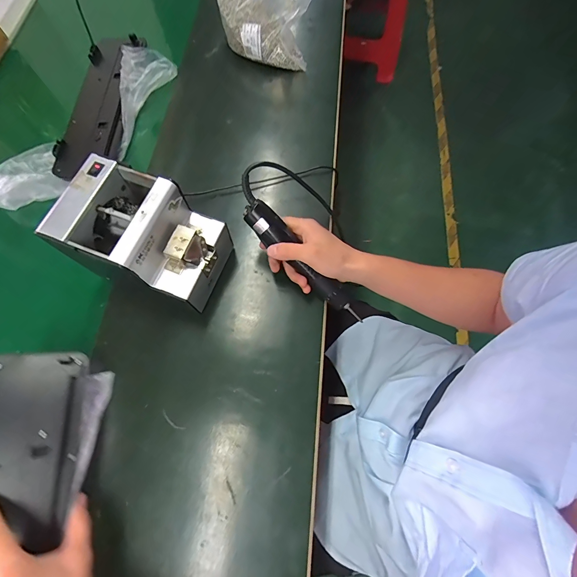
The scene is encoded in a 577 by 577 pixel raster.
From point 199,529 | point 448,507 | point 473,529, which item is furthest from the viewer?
point 199,529

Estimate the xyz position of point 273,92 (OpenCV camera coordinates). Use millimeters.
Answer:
(-31, -416, 668)

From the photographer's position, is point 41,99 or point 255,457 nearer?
point 255,457

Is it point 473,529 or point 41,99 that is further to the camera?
point 41,99

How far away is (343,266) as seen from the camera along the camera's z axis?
436 mm

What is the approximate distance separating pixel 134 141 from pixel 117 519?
62.8 centimetres

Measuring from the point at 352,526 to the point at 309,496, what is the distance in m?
0.139

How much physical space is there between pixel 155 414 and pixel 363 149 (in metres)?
1.333

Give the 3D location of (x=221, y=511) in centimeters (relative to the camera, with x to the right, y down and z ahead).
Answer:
(-8.6, 28.4, 40.2)

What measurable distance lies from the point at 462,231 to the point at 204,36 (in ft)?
4.231

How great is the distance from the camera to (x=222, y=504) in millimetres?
405

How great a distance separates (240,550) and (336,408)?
0.258 m

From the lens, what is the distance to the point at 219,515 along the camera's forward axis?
40.0 centimetres

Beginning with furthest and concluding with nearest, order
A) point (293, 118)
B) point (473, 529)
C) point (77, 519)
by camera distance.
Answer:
point (293, 118)
point (77, 519)
point (473, 529)

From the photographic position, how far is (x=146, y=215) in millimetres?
381

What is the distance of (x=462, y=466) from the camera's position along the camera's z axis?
0.281 m

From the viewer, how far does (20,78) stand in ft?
2.338

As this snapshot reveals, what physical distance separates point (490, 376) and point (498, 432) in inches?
2.29

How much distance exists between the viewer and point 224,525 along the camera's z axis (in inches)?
15.60

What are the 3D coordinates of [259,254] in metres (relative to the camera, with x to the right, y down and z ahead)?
(-0.048, -0.055, 0.518)

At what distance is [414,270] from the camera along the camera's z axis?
0.465 m

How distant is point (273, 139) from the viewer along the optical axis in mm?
605

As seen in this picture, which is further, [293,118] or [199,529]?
[293,118]
